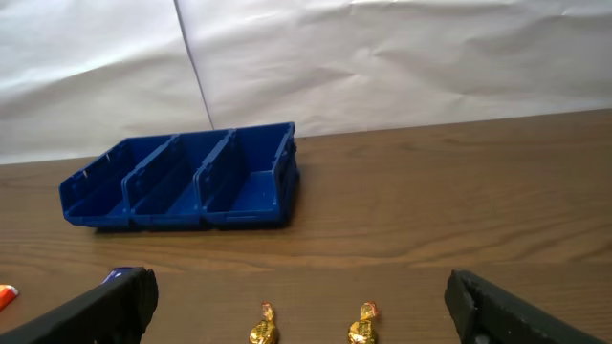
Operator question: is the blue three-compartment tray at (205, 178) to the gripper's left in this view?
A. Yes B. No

A

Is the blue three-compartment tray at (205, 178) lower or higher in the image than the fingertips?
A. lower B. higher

B

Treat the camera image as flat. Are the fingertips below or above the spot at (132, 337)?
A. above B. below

A

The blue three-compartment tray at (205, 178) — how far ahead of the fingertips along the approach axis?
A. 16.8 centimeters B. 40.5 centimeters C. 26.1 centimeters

C

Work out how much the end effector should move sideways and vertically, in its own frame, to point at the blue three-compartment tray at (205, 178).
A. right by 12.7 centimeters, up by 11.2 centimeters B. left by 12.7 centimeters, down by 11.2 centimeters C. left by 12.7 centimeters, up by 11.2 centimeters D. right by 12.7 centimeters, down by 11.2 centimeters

B

